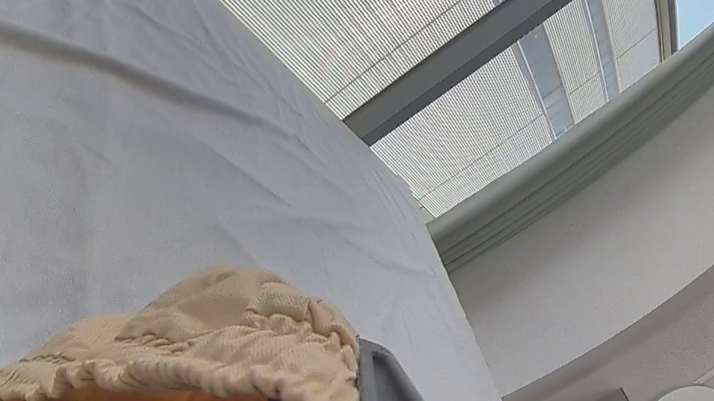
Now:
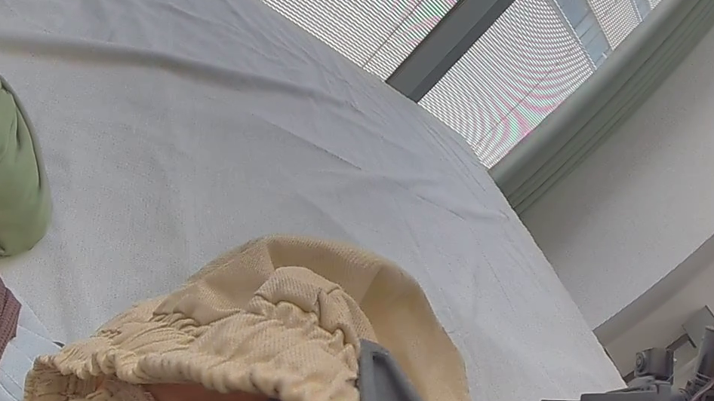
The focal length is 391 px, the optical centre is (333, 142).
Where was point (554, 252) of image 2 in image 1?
[474, 316]
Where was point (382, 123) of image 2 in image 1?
[326, 162]
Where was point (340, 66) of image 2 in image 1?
[298, 98]
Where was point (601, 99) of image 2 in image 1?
[550, 174]
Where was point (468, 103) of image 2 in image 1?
[420, 155]
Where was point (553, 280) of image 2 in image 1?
[469, 342]
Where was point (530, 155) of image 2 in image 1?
[472, 216]
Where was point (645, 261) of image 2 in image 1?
[567, 337]
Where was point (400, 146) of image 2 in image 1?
[339, 188]
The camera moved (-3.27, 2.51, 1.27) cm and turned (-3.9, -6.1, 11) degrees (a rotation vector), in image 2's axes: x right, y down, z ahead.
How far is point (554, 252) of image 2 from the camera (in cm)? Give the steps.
In image 1: (474, 316)
Lens distortion: too large to triangulate
Estimated depth ~ 189.8 cm
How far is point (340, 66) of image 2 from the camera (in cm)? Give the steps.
In image 1: (298, 98)
Lens distortion: small
With the camera's turn undone = (298, 98) rotated by (3.9, 6.1, -11) degrees = (329, 75)
Disparity in x = 329 - 340 = -11 px
Pixels from centre = 329 - 333 = -4 px
Depth = (focal length * move right - pixels from centre * move ahead) / disparity = (391 * (-3.27) - (-4) * 1.27) / (-11) = (-1278.57 - (-5.08)) / (-11) = -1273.49 / (-11) = 115.8 cm
